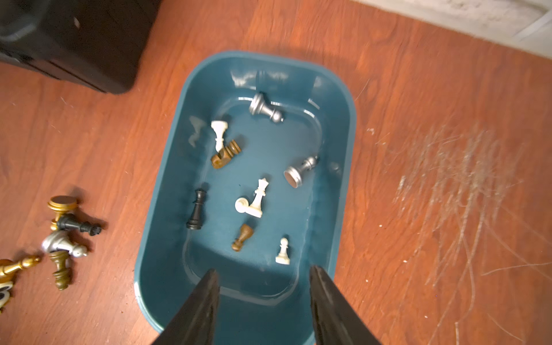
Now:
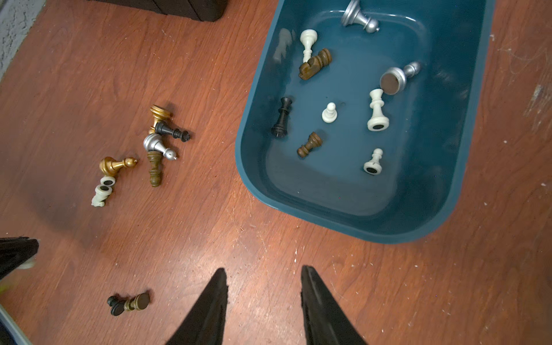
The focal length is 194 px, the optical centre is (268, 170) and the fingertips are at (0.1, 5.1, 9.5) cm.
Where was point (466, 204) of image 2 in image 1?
[354, 282]
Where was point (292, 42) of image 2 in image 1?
[204, 125]
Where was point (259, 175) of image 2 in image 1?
[174, 278]
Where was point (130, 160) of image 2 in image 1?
[30, 260]
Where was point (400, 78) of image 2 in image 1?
[297, 178]
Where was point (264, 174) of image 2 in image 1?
[182, 272]
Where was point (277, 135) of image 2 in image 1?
[192, 228]
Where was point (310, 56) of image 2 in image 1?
[222, 144]
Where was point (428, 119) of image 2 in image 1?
[323, 208]
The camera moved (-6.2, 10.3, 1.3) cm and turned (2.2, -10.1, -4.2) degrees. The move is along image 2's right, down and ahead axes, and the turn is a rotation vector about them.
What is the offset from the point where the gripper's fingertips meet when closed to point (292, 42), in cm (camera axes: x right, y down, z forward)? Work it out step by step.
In image 1: (204, 125)
Lens distortion: small
With the camera's turn undone = (204, 125) rotated by (-2.2, 10.1, 4.2) degrees = (244, 131)
Disparity in y = 131 − 42 = 89 px
Pixels from centre = 131 − 170 = -39 px
Depth = (focal length × move down − pixels from centre × move ahead) ÷ disparity = (194 × 10.3 − (-39) × 1.3) ÷ 89 = (1998.2 − (-50.7)) ÷ 89 = 2048.9 ÷ 89 = 23.0 cm
Right of the camera ≈ 2.8 cm
Down from the camera ≈ -14.3 cm
Offset = (right, down, depth) − fingertips = (2.8, -14.3, 23.0) − (0.1, 5.1, 9.5) = (2.7, -19.4, 13.5) cm
Would closing now pinch that exact spot? no
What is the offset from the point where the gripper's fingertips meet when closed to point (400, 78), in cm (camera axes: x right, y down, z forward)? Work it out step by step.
In image 1: (297, 178)
Lens distortion: small
With the camera's turn undone = (297, 178) rotated by (-2.2, 10.1, 4.2) degrees = (332, 189)
Disparity in y = 189 − 78 = 111 px
Pixels from centre = 189 − 170 = 19 px
Depth = (focal length × move down − pixels from centre × move ahead) ÷ disparity = (194 × 10.3 − 19 × 1.3) ÷ 111 = (1998.2 − 24.7) ÷ 111 = 1973.5 ÷ 111 = 17.8 cm
Right of the camera ≈ 12.2 cm
Down from the camera ≈ -7.9 cm
Offset = (right, down, depth) − fingertips = (12.2, -7.9, 17.8) − (0.1, 5.1, 9.5) = (12.1, -13.0, 8.3) cm
Would closing now pinch that exact spot? no
